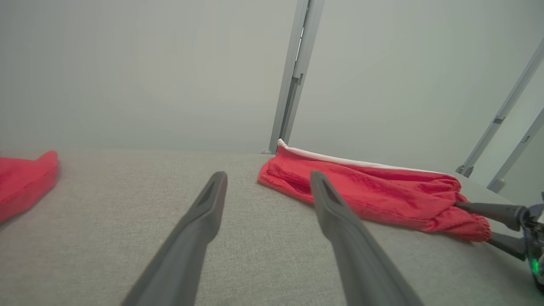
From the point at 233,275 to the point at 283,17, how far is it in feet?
1.99

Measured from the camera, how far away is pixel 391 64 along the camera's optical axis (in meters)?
0.68

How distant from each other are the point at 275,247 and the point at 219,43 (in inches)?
20.85

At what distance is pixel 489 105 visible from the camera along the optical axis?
0.88 meters

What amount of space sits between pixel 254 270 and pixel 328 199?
13.1 centimetres

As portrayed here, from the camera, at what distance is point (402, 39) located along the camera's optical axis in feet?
2.12

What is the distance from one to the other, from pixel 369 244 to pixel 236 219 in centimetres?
18.3

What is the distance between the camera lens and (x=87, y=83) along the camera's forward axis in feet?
1.63

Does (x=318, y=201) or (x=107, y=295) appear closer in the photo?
(x=318, y=201)

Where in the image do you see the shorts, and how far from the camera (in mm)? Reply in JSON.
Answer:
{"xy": [374, 191], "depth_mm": 287}

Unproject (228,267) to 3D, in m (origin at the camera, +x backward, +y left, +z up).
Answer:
(-0.180, 0.038, -0.090)

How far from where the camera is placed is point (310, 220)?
248mm

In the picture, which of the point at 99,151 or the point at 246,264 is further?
the point at 99,151

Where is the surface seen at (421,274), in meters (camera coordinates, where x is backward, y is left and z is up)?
(-0.207, -0.153, -0.114)

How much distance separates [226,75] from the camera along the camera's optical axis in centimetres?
57.6

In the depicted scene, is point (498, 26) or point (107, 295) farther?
point (498, 26)

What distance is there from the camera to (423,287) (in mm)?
195

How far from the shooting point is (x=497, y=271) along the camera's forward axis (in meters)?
0.23
